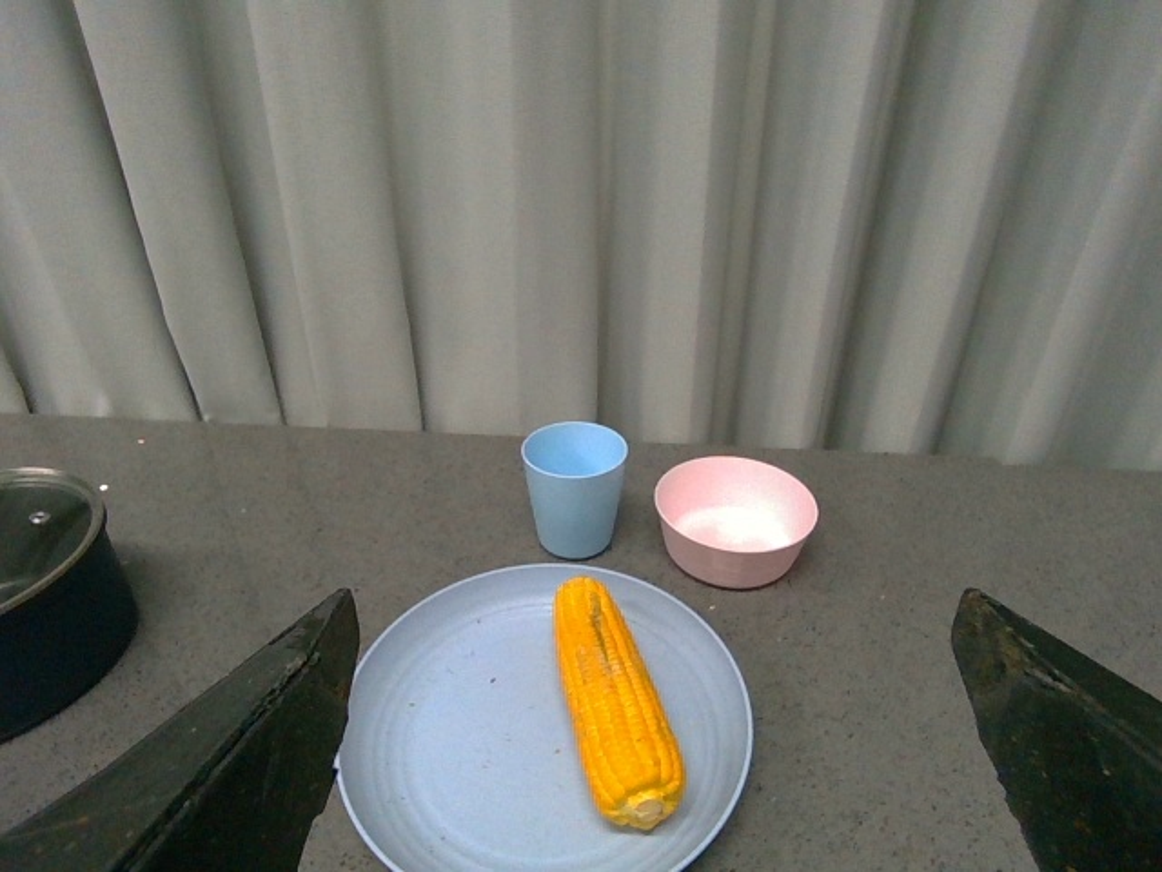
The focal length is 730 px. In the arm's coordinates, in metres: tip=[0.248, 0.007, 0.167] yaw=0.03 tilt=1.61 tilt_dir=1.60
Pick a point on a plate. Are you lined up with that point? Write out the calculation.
Plate: at (454, 743)
Spot straight below the gripper: below the image
Error right in the image ≈ -0.086 m
Error up in the image ≈ 0.203 m
Image right, in the arm's axes = (cos(yaw), sin(yaw)) = (cos(0.03), sin(0.03)) = (1.000, 0.030)
Image up, in the arm's axes = (-sin(yaw), cos(yaw)) = (-0.030, 1.000)
Move = error right * image right + error up * image up = -0.086 * (1.000, 0.030) + 0.203 * (-0.030, 1.000) = (-0.092, 0.200) m
New position = tip + move = (0.248, 0.007) + (-0.092, 0.200) = (0.156, 0.207) m
Distance to move = sqrt((-0.092)^2 + 0.200^2) = 0.220 m
Lined up (within 0.02 m)? 0.220 >= 0.02, so no
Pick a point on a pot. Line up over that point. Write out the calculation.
Pot: at (53, 618)
Spot straight below the gripper: below the image
Error right in the image ≈ -0.314 m
Error up in the image ≈ 0.234 m
Image right, in the arm's axes = (cos(yaw), sin(yaw)) = (cos(0.03), sin(0.03)) = (1.000, 0.030)
Image up, in the arm's axes = (-sin(yaw), cos(yaw)) = (-0.030, 1.000)
Move = error right * image right + error up * image up = -0.314 * (1.000, 0.030) + 0.234 * (-0.030, 1.000) = (-0.321, 0.225) m
New position = tip + move = (0.248, 0.007) + (-0.321, 0.225) = (-0.073, 0.232) m
Distance to move = sqrt((-0.321)^2 + 0.225^2) = 0.392 m
Lined up before moving (within 0.02 m)? 0.392 >= 0.02, so no
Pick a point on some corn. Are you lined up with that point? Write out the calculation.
Corn: at (618, 700)
Spot straight below the gripper: below the image
Error right in the image ≈ 0.006 m
Error up in the image ≈ 0.191 m
Image right, in the arm's axes = (cos(yaw), sin(yaw)) = (cos(0.03), sin(0.03)) = (1.000, 0.030)
Image up, in the arm's axes = (-sin(yaw), cos(yaw)) = (-0.030, 1.000)
Move = error right * image right + error up * image up = 0.006 * (1.000, 0.030) + 0.191 * (-0.030, 1.000) = (0.000, 0.191) m
New position = tip + move = (0.248, 0.007) + (0.000, 0.191) = (0.248, 0.198) m
Distance to move = sqrt(0.000^2 + 0.191^2) = 0.191 m
Lined up (within 0.02 m)? 0.191 >= 0.02, so no
